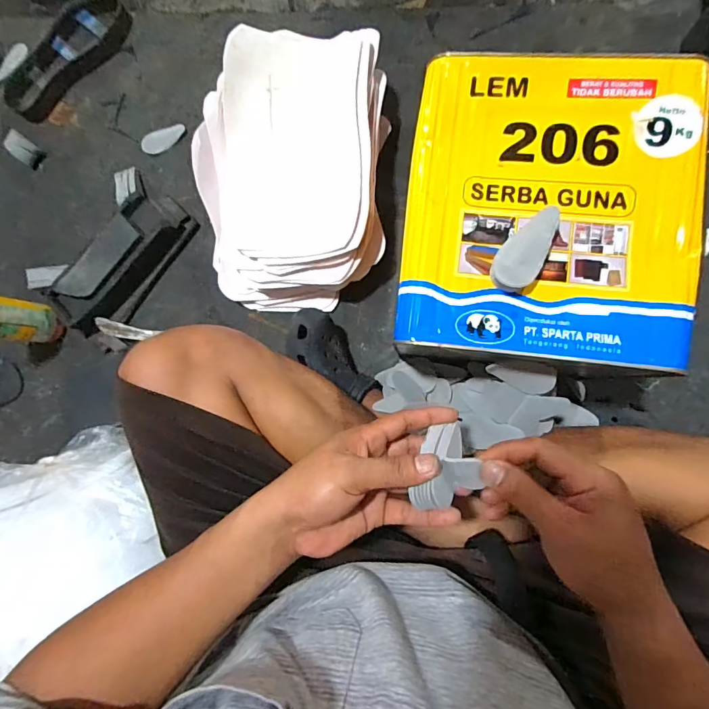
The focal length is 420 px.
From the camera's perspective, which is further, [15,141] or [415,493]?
[15,141]

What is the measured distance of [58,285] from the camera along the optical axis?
605 millimetres

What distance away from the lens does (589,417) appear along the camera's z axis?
0.493 m

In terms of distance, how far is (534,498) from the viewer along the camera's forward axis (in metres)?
0.280

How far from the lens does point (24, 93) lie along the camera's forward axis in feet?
2.234

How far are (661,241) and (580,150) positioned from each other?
0.328 feet

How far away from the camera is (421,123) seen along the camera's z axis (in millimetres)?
376

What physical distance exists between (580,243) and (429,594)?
31.1 centimetres

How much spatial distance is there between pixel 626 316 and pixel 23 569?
0.640 m

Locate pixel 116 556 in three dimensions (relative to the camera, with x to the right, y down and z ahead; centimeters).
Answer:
(-26.4, 22.4, 46.8)

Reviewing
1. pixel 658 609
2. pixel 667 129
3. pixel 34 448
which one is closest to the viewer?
pixel 658 609

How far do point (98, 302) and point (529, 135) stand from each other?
0.583 m

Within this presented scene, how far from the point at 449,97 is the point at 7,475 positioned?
0.659 meters

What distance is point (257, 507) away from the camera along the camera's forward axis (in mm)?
306

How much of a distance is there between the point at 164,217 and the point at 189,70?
0.847 feet

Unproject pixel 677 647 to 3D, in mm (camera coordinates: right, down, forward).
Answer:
(195, 177, 255)

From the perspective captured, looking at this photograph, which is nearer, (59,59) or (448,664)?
(448,664)

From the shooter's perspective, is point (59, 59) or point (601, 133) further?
point (59, 59)

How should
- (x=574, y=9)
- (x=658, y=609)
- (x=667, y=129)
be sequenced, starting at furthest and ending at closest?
(x=574, y=9), (x=667, y=129), (x=658, y=609)

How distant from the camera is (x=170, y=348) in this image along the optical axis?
1.243 ft

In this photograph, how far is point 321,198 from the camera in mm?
559

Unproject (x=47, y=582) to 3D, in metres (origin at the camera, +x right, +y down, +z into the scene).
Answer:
(-0.328, 0.243, 0.451)

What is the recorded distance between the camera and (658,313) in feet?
1.106
